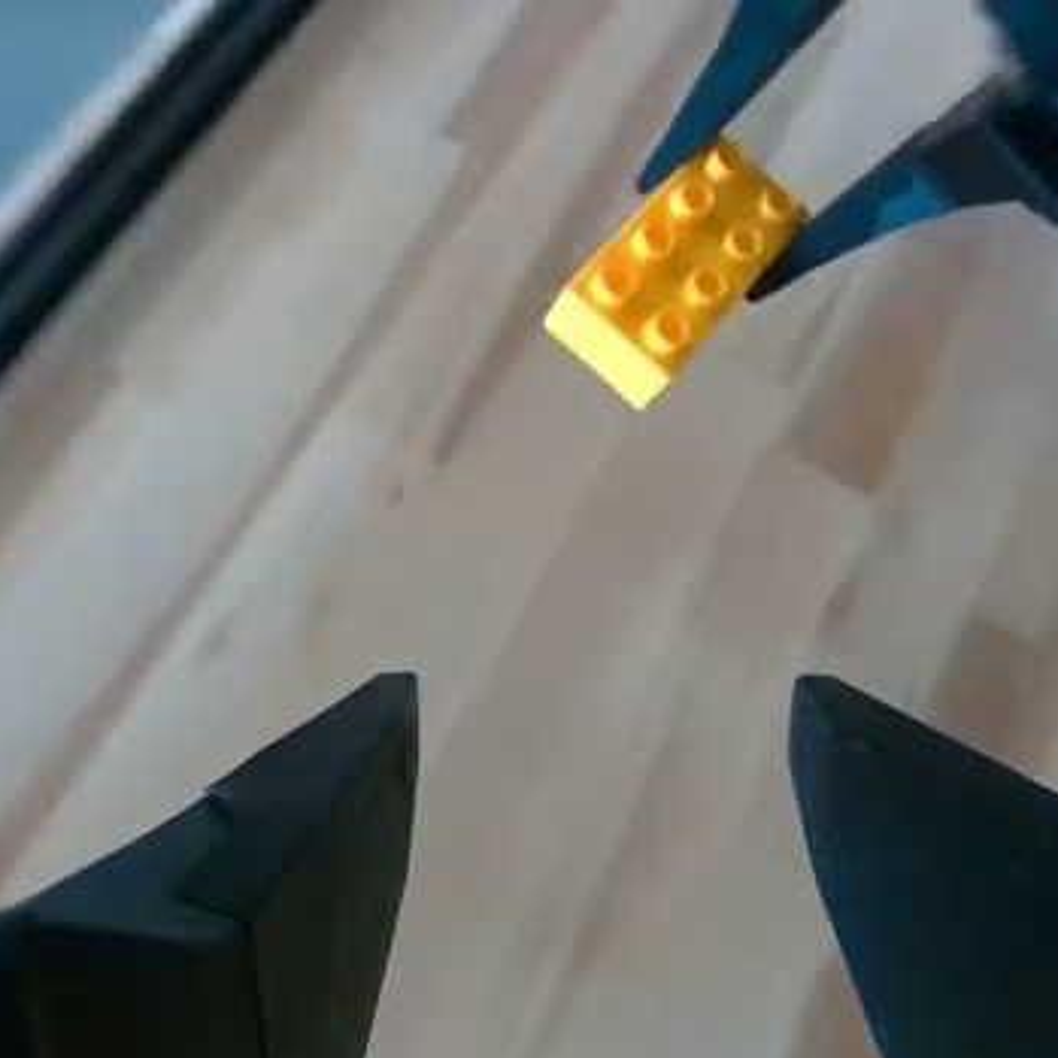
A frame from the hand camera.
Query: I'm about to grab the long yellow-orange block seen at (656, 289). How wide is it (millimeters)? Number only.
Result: 29
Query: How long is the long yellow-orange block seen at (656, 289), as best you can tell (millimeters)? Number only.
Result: 60
